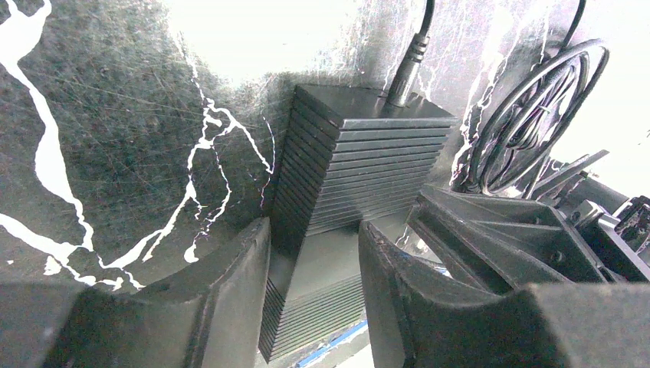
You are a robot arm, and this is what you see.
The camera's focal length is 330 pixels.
[request] Which way, and how far, should the hand shift sideways to be centered on the switch at [352, 169]?
[reply] Maybe 0.015 metres to the right.
[request] Checking: how far is the switch at [352, 169] from my camera right now?
[reply] Its depth is about 0.122 metres.
